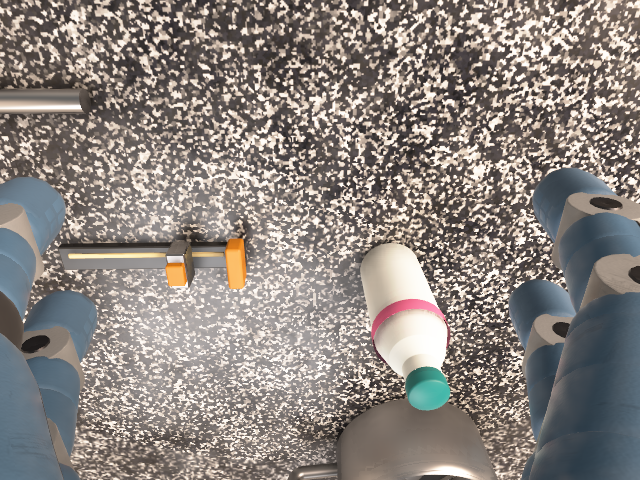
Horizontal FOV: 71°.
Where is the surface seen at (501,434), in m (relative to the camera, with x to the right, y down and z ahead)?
(0.239, 0.256, 0.594)

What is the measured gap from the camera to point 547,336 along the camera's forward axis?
0.119 m

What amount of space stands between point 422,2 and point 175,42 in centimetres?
19.8

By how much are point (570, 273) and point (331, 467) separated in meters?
0.550

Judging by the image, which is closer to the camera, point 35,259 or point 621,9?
point 35,259

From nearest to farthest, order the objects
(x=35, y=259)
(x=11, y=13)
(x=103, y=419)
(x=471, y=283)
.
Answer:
(x=35, y=259), (x=11, y=13), (x=471, y=283), (x=103, y=419)

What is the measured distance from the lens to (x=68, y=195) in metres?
0.419

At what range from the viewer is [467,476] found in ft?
1.555

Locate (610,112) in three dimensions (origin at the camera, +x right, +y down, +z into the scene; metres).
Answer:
(0.257, -0.113, 0.398)

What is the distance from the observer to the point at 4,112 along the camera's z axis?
0.367 metres

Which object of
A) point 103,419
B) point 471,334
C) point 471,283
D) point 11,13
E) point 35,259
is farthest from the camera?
point 103,419

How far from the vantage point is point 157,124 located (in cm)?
39.1

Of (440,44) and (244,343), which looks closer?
(440,44)

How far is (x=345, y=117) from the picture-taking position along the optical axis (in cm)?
39.3

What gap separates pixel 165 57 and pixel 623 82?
1.267 feet

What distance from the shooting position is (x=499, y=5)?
1.167 feet

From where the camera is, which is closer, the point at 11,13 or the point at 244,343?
the point at 11,13

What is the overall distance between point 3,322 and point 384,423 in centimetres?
51.3

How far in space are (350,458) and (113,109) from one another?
0.448 metres

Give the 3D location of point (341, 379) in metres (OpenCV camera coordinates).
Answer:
(0.026, 0.167, 0.539)

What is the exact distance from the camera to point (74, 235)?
1.440 feet

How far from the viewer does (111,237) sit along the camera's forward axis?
441 millimetres

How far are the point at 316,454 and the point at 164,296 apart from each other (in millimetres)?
305
